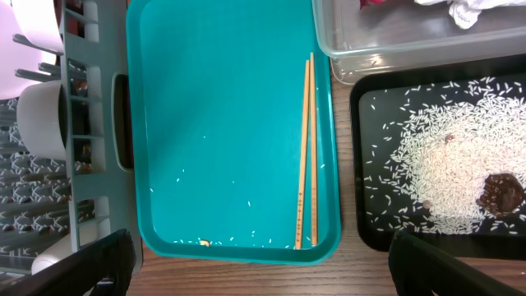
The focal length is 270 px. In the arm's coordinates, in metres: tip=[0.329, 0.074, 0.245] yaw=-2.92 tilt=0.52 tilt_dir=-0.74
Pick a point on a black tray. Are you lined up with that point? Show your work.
Black tray: pixel (481, 245)
Spot straight below the gripper: (323, 173)
Gap right in the picture ≈ 0.161 m
Gap up in the picture ≈ -0.067 m
Picture right, in the arm's axes = (cos(yaw), sin(yaw)) = (cos(-2.92), sin(-2.92)) = (-0.976, -0.220)
Picture up, in the arm's axes = (-sin(yaw), cos(yaw)) = (0.220, -0.976)
Move = gap right × picture right + gap up × picture up = 0.161 × (-0.976, -0.220) + (-0.067) × (0.220, -0.976) = (-0.172, 0.030) m
Target = tip + move = (0.329, 0.074) + (-0.172, 0.030) = (0.157, 0.104) m
Length of the move = √((-0.172)² + 0.030²) = 0.175 m
Lined up (within 0.02 m)? 0.175 ≥ 0.02, so no
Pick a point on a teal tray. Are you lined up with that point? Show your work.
Teal tray: pixel (219, 52)
Spot straight below the gripper: (323, 173)
Gap right in the picture ≈ -0.145 m
Gap up in the picture ≈ 0.166 m
Picture right, in the arm's axes = (cos(yaw), sin(yaw)) = (cos(-2.92), sin(-2.92)) = (-0.976, -0.220)
Picture up, in the arm's axes = (-sin(yaw), cos(yaw)) = (0.220, -0.976)
Move = gap right × picture right + gap up × picture up = -0.145 × (-0.976, -0.220) + 0.166 × (0.220, -0.976) = (0.178, -0.130) m
Target = tip + move = (0.329, 0.074) + (0.178, -0.130) = (0.507, -0.056) m
Length of the move = √(0.178² + (-0.130)²) = 0.220 m
Lined up (within 0.02 m)? 0.220 ≥ 0.02, so no
